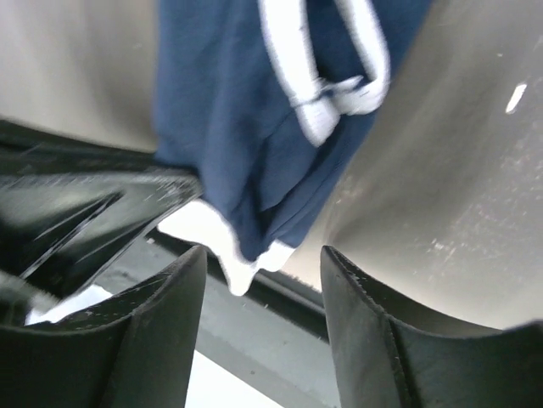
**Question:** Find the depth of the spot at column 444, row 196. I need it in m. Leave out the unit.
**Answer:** 0.113

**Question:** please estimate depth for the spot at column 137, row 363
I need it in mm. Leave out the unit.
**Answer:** 70

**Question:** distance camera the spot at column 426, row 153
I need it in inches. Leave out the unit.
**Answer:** 4.2

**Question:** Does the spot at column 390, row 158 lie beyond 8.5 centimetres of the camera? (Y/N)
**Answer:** Y.

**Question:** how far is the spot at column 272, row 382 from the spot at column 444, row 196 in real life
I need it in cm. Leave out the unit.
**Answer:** 20.7

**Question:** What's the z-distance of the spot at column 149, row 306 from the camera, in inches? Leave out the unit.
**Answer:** 3.2

